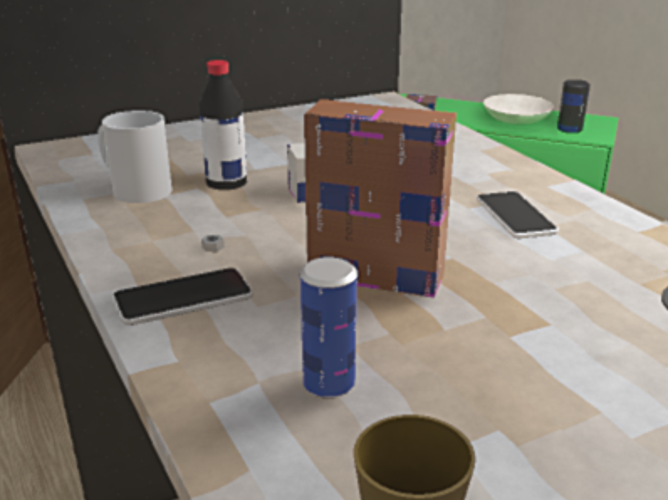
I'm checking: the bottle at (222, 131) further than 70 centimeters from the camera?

Yes

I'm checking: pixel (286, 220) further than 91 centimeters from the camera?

Yes

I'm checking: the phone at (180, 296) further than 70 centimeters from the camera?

Yes

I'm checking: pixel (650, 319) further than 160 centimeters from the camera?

No

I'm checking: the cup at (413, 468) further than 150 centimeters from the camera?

No

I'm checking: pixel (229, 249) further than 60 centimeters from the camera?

Yes

